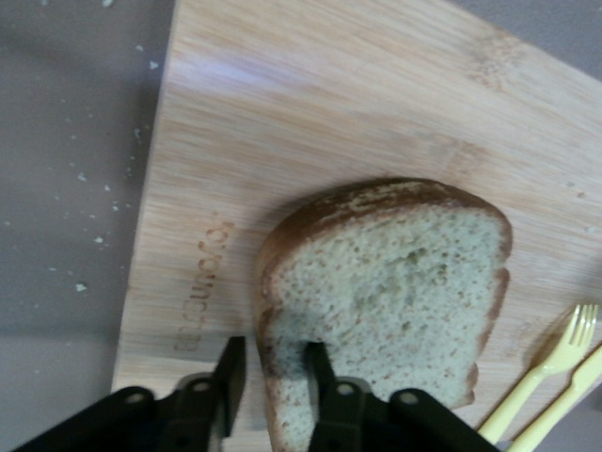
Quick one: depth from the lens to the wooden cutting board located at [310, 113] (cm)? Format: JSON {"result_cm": 11.7}
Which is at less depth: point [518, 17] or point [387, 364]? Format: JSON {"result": "point [518, 17]"}
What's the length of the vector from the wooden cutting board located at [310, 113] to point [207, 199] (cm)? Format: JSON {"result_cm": 4.5}
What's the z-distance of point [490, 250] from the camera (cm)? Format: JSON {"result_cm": 14.1}
